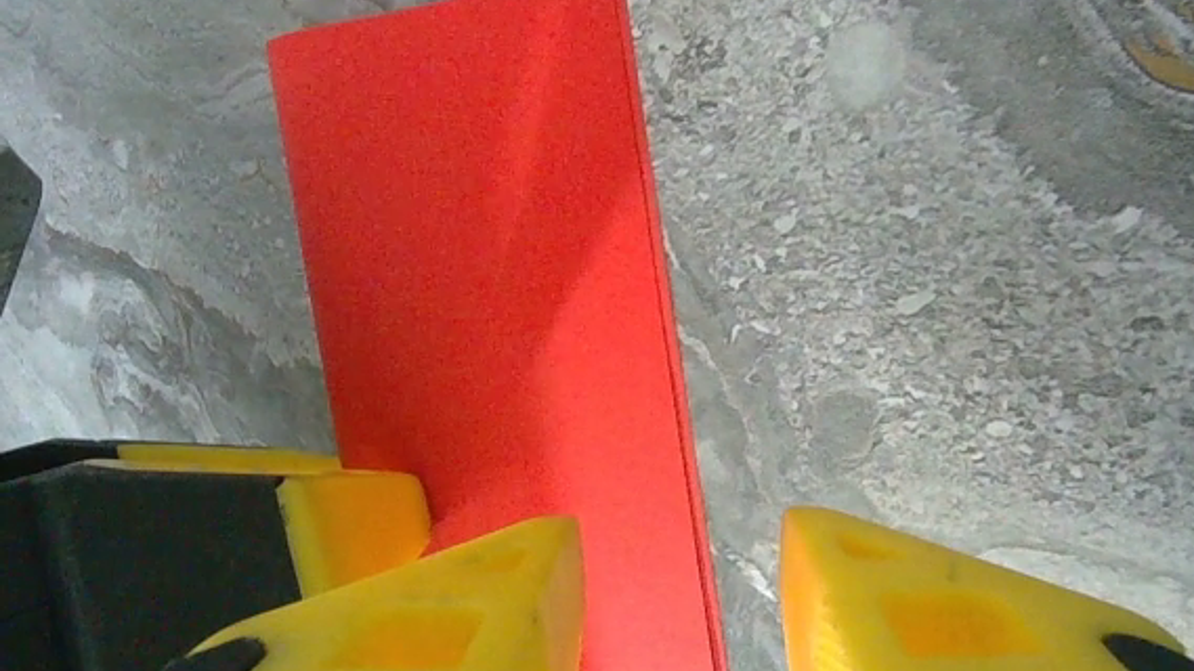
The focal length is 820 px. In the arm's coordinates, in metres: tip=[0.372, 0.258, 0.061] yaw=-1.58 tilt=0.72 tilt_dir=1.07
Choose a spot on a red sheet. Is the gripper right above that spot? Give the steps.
Red sheet: pixel (468, 137)
Spot straight below the gripper: (848, 440)
Gap right in the picture ~ -0.081 m
Gap up in the picture ~ 0.048 m
Picture right, in the arm's axes = (cos(yaw), sin(yaw)) = (cos(-1.58), sin(-1.58)) = (-0.009, -1.000)
Picture up, in the arm's axes = (-sin(yaw), cos(yaw)) = (1.000, -0.009)
Move = gap right * picture right + gap up * picture up = -0.081 * (-0.009, -1.000) + 0.048 * (1.000, -0.009) = (0.049, 0.081) m
Goal = tip + move = (0.372, 0.258) + (0.049, 0.081) = (0.421, 0.339) m
Length of the move = sqrt(0.049**2 + 0.081**2) = 0.095 m
Lined up (within 0.02 m)? 0.095 >= 0.02, so no
